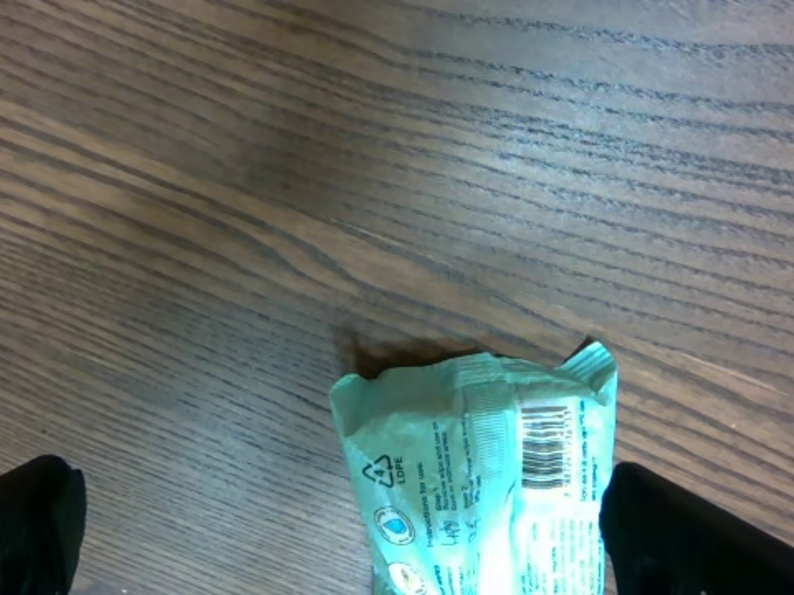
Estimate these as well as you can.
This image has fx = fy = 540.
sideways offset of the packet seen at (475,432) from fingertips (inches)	1.6 right
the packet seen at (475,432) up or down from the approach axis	down
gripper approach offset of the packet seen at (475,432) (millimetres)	50
